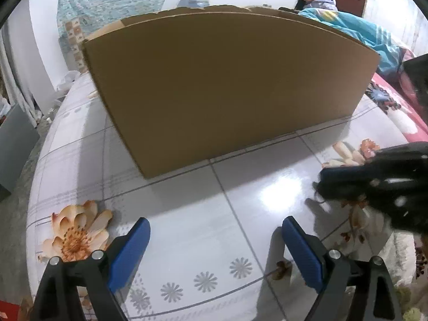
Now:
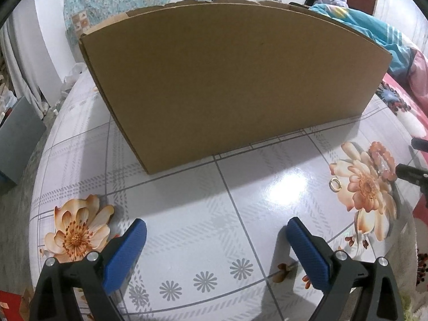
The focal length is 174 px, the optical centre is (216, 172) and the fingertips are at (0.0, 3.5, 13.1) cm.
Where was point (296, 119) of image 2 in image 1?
[288, 121]
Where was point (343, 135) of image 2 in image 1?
[334, 135]
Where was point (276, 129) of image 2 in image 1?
[268, 131]
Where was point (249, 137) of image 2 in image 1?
[242, 140]
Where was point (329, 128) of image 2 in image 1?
[320, 129]
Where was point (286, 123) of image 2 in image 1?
[278, 125]
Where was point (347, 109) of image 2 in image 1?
[337, 110]
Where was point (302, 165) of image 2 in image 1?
[295, 166]
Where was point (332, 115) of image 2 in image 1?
[323, 116]
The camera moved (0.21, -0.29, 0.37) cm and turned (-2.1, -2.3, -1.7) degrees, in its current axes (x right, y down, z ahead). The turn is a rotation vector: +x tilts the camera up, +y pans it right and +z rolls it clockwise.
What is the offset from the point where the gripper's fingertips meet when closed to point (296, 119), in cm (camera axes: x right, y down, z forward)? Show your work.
In image 1: (288, 121)
Lens distortion: too large to triangulate
Estimated depth: about 14.0 cm
Right of the camera: about 7.2 cm
Down from the camera: about -4.8 cm
From the fingertips = (right, down, depth) - fingertips = (7.2, -4.8, 14.0) - (0.0, 3.5, 13.1) = (7.2, -8.3, 0.9) cm
Would closing now pinch that exact spot? no
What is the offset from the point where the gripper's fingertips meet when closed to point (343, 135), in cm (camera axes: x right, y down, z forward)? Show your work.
In image 1: (334, 135)
Lens distortion: too large to triangulate
Estimated depth: about 16.0 cm
Right of the camera: about 14.7 cm
Down from the camera: about -4.3 cm
From the fingertips = (right, down, depth) - fingertips = (14.7, -4.3, 16.0) - (0.0, 3.5, 13.1) = (14.7, -7.8, 2.9) cm
Would closing now pinch that exact spot? no
